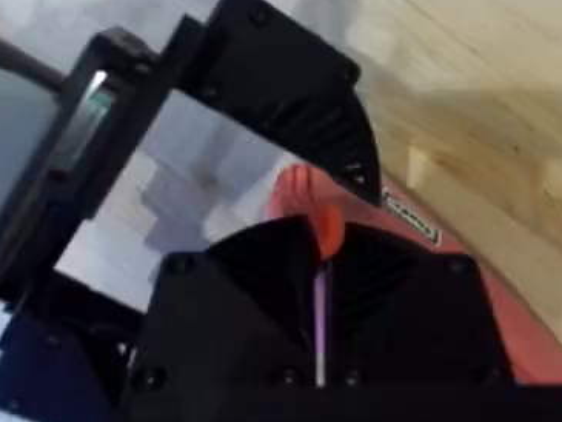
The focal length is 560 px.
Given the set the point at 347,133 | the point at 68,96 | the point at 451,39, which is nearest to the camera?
the point at 68,96

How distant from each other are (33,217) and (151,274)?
0.173 metres

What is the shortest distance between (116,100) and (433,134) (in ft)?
0.633

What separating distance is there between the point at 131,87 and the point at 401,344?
105 millimetres

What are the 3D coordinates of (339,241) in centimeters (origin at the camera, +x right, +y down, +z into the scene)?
(1.9, 1.0, 18.2)

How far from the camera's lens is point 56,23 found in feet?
1.116

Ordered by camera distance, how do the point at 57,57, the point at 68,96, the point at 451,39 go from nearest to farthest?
the point at 68,96 < the point at 451,39 < the point at 57,57

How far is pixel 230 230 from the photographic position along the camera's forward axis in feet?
1.109

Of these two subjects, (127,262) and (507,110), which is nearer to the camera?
(507,110)

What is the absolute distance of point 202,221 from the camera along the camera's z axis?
0.340 metres

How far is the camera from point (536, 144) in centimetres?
29.8

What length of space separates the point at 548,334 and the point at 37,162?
269mm

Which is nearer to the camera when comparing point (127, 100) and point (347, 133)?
point (127, 100)

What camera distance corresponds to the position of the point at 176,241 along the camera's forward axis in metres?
0.345

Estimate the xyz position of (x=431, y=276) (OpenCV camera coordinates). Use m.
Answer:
(0.043, 0.018, 0.158)

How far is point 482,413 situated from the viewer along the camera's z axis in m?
0.105

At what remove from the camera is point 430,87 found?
0.304 metres

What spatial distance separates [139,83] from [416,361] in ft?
0.359

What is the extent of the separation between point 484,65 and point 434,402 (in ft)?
0.774

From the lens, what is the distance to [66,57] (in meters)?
0.342

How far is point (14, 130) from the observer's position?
161 mm

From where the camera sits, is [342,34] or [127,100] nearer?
[127,100]

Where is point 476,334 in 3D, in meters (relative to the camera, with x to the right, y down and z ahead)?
(0.048, 0.030, 0.136)
